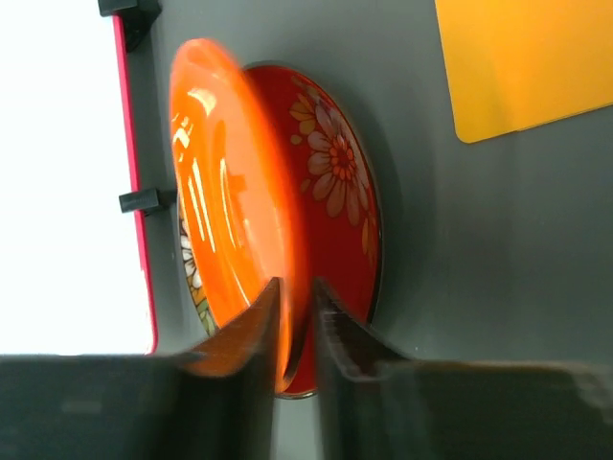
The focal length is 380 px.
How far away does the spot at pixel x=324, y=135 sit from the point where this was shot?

12.9 cm

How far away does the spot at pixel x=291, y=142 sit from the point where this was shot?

12.6 cm

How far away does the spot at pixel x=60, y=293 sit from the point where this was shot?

28.3 cm

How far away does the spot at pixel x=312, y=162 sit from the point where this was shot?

12.5 cm

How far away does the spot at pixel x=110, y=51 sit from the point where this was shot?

27.5 cm

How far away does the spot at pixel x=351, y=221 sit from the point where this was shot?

12.6 cm

